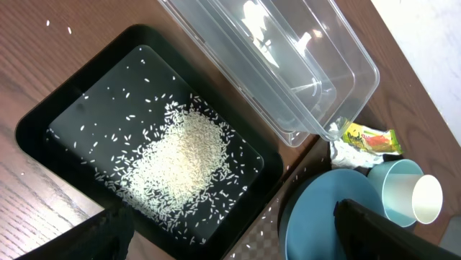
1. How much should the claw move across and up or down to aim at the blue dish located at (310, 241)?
Right: 5.2 in, down: 10.5 in
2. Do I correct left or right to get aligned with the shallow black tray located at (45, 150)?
Left
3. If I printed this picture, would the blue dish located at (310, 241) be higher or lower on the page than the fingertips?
Lower
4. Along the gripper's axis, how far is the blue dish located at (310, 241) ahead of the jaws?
7.8 in
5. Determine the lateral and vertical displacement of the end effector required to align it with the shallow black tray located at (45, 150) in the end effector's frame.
Left: 8.2 in, down: 2.5 in
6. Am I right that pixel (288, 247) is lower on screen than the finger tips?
Yes
